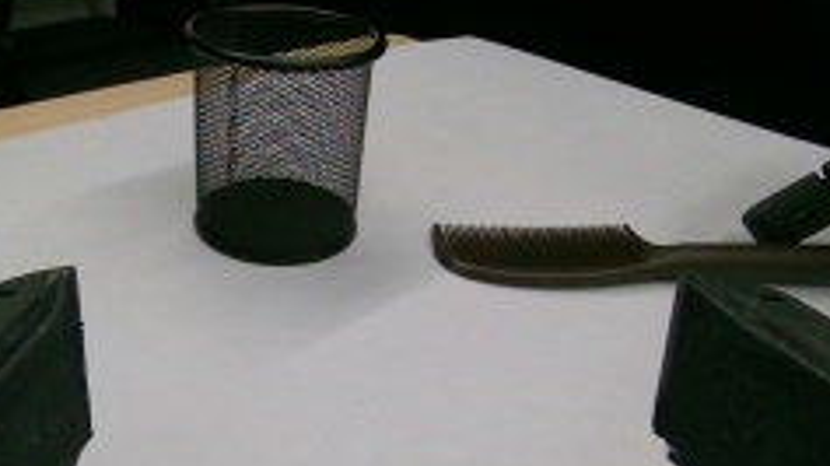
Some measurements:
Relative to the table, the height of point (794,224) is 0.030 meters.
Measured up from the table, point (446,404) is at 0.000 meters.
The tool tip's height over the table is 0.122 meters.
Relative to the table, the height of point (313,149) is 0.059 meters.
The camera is 0.190 meters above the table.
